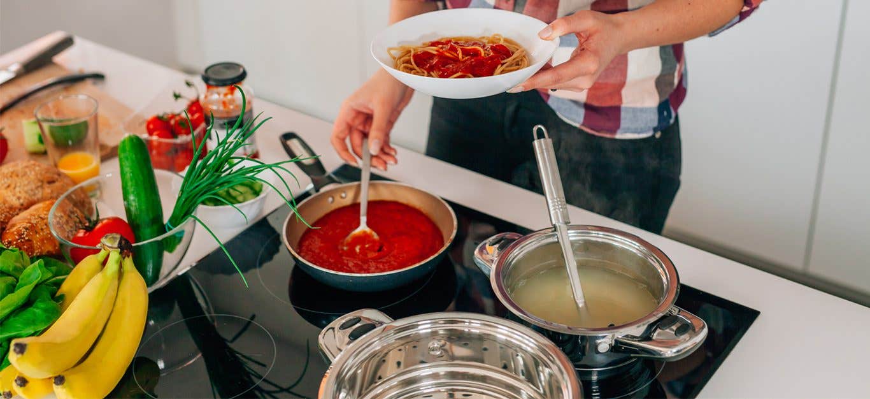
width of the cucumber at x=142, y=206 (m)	0.04
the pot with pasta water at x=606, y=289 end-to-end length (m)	0.29
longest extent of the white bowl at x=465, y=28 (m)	0.24
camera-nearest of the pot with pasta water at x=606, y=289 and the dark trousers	pot with pasta water
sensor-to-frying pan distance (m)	1.65
